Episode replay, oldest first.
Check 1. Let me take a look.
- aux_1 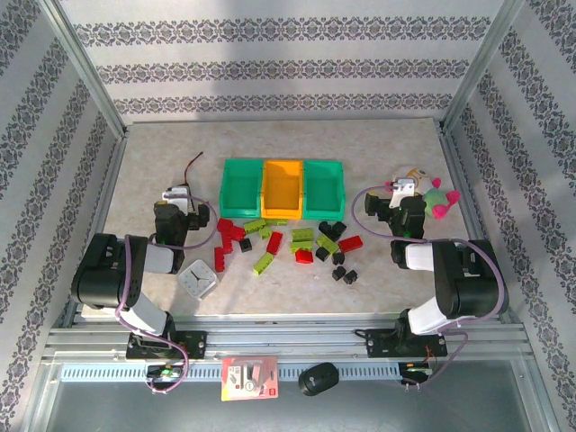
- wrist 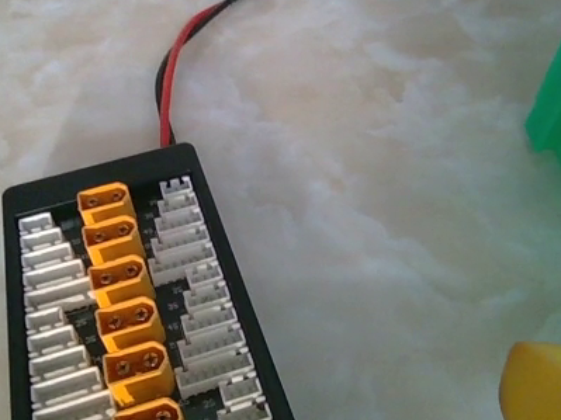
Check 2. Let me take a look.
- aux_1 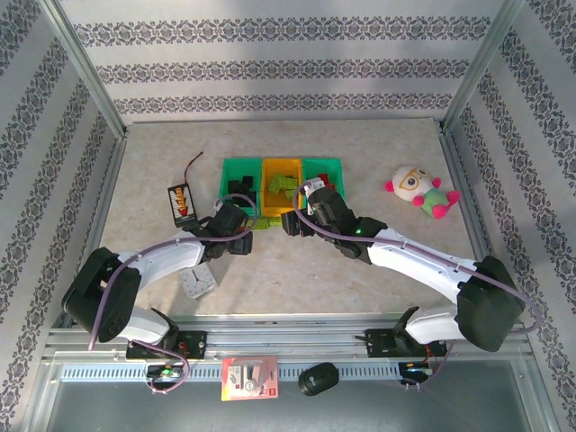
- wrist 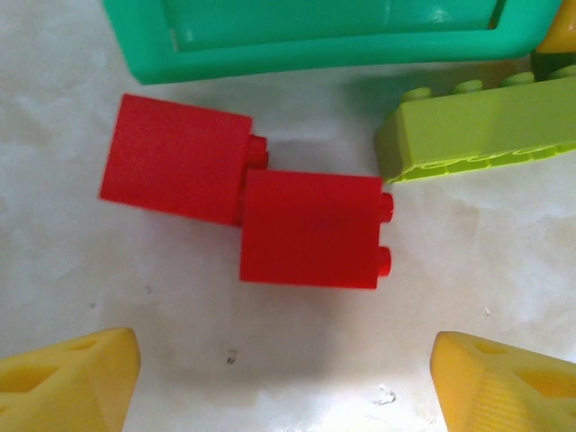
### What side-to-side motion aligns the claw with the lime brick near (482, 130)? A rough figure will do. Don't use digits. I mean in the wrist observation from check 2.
fifty-six millimetres right

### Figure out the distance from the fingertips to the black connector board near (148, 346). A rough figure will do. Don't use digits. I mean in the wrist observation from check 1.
forty-eight millimetres

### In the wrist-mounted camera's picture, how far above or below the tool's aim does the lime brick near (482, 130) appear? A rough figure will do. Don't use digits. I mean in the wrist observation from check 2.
fifty millimetres up

